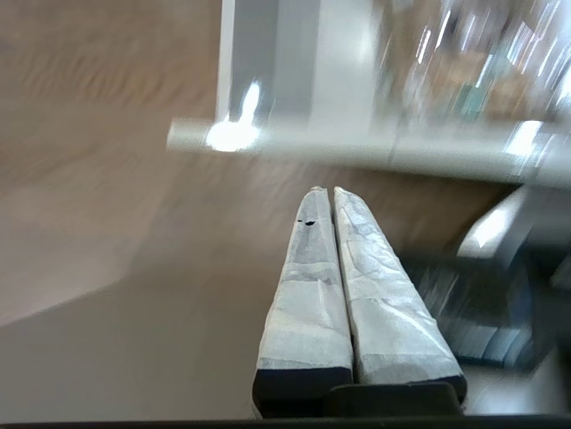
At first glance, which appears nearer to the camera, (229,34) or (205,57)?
(229,34)

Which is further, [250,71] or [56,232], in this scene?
[56,232]

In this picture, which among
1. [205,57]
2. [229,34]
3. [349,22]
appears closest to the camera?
[229,34]

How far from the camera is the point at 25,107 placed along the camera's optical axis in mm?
1226

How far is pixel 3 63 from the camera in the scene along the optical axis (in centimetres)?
122.9

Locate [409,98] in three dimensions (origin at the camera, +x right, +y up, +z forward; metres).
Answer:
(0.158, 0.149, 0.496)

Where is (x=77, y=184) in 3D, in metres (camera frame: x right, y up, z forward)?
(-0.632, 0.091, 1.194)

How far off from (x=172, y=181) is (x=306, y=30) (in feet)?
2.152

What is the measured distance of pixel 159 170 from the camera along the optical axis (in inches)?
43.09

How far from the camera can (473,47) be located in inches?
18.06

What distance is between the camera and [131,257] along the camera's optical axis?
112.6 cm

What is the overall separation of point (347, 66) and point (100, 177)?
0.894 m

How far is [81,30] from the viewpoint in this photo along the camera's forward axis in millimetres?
1122

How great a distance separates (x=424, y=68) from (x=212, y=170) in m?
0.674

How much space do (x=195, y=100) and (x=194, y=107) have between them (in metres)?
0.018

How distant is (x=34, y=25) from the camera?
117.2 cm

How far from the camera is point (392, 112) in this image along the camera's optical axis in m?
0.507

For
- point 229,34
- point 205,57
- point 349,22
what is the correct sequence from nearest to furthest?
point 229,34 < point 349,22 < point 205,57

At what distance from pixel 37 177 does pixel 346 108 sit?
1.110 metres

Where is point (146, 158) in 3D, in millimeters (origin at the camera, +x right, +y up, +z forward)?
(-393, 156, 1105)

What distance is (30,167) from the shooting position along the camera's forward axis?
1246 mm

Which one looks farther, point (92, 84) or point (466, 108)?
point (92, 84)

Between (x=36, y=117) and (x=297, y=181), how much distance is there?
2.824 feet
